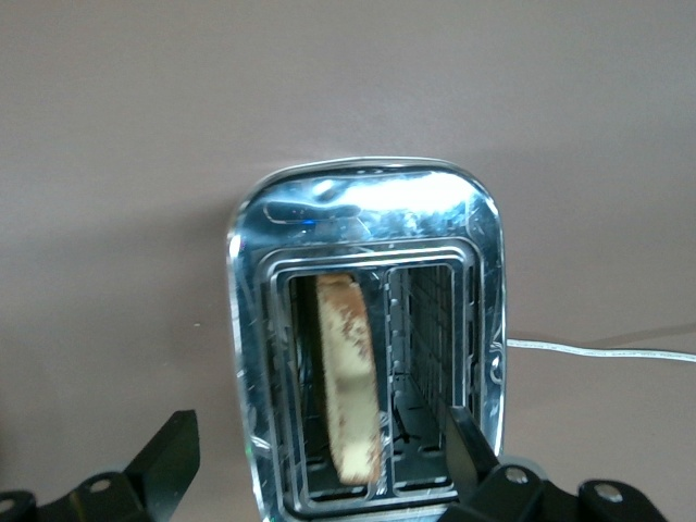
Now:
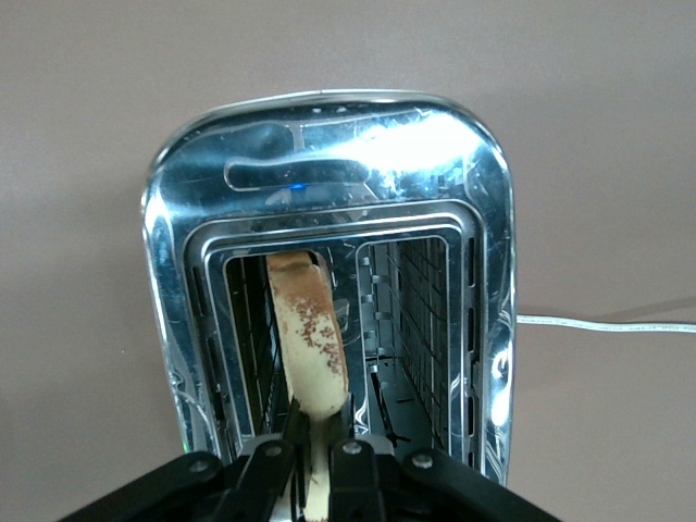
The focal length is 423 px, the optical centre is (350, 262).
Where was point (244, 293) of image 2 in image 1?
[294, 307]
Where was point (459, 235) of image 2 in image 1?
[461, 264]
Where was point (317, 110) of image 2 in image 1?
[361, 171]
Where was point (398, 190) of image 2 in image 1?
[418, 230]
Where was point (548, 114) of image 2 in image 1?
[536, 168]
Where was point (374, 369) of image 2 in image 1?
[390, 379]
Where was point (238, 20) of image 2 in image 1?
[282, 88]
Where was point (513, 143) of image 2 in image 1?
[506, 191]
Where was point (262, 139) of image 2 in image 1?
[319, 191]
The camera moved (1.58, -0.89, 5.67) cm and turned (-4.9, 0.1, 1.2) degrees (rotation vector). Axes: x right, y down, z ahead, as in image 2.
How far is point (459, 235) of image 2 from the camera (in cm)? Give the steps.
Same point in image 1: (461, 264)
Lens distortion: small
Without the rotation = (461, 264) rotated by (4.9, -0.1, -1.2) degrees = (460, 225)
Disparity in y = 225 - 235 = -10 px
Pixels from centre = 225 - 262 = -37 px
Depth = (focal length * move down - pixels from centre * move ahead) / disparity = (423 * (-0.89) - (-37) * 5.67) / (-10) = (-376.47 - (-209.79)) / (-10) = -166.68 / (-10) = 16.7 cm
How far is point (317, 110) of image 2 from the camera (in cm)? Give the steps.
Same point in image 1: (361, 171)
Lens distortion: small
Without the rotation = (361, 171) rotated by (4.9, -0.1, -1.2) degrees = (358, 132)
Disparity in x = 358 - 317 = 41 px
Pixels from centre = 358 - 350 = 8 px
Depth = (focal length * move right - pixels from centre * move ahead) / disparity = (423 * 1.58 - 8 * 5.67) / 41 = (668.34 - 45.36) / 41 = 622.98 / 41 = 15.2 cm
